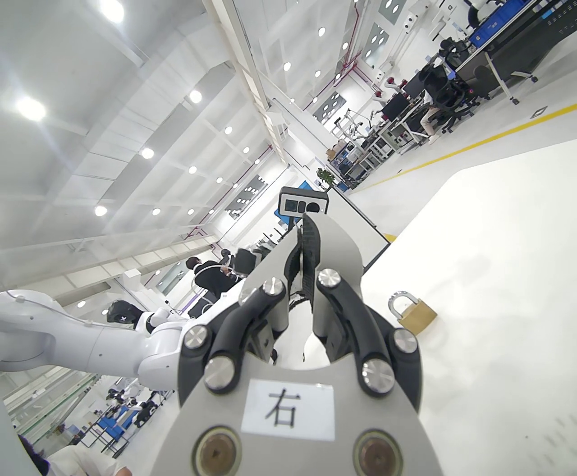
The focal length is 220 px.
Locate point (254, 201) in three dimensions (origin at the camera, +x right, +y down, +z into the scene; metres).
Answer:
(-1.250, -0.771, 6.448)

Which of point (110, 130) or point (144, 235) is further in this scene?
point (144, 235)

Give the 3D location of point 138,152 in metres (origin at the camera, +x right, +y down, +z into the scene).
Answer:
(-2.825, -1.319, 3.635)

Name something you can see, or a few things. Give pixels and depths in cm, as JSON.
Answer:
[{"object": "padlock", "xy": [417, 316], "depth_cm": 28.9}]

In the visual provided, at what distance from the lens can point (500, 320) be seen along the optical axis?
214 mm

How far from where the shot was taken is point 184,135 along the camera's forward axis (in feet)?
13.869

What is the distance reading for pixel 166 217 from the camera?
18.114 feet

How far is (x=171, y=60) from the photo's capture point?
119.35 inches

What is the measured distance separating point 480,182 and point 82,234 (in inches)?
220.90

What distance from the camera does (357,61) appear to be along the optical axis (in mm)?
6445

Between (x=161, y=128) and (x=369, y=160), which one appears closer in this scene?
(x=161, y=128)

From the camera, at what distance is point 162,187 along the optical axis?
470.1 cm

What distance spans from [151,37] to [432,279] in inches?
162.18

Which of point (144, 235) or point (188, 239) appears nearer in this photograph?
point (144, 235)

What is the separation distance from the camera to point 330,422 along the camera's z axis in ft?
0.175

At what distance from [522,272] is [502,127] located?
2.866 m

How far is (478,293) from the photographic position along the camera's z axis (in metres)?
0.261

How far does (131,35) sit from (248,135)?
3587 mm
